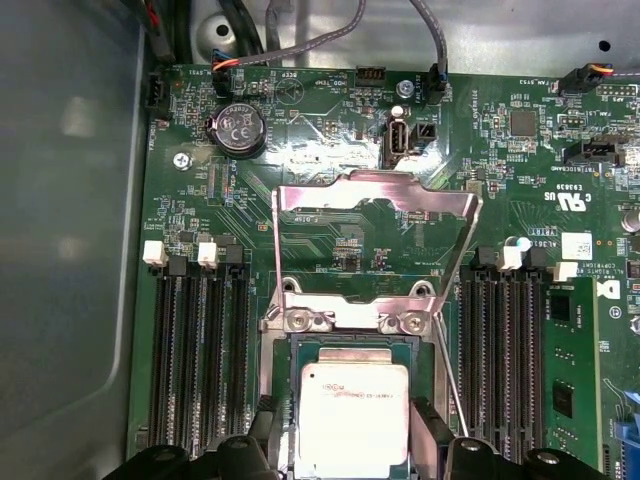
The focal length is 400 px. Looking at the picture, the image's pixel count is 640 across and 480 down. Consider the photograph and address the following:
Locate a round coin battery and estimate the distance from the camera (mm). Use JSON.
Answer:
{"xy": [236, 126], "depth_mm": 163}

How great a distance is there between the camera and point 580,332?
0.14 metres

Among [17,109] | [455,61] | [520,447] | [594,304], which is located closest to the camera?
[17,109]

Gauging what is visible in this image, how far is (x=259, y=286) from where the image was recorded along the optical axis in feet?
0.54

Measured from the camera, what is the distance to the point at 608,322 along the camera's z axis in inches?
6.48

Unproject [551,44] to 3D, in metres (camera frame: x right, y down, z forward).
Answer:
(0.112, -0.097, 0.190)

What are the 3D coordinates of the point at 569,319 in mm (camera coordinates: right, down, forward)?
(91, 28, 144)

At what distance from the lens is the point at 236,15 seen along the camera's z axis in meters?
0.19

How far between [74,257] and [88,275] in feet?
0.03

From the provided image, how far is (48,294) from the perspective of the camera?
114 millimetres

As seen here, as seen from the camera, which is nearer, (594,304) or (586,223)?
(594,304)

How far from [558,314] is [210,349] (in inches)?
5.35

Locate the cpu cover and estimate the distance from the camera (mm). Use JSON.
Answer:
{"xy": [374, 191], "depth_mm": 112}

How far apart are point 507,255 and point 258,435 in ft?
0.35

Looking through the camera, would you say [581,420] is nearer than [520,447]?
Yes

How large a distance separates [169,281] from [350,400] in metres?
0.09

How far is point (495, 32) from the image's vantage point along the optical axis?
0.623ft

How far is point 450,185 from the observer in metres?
0.17

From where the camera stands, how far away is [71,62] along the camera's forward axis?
12.1cm
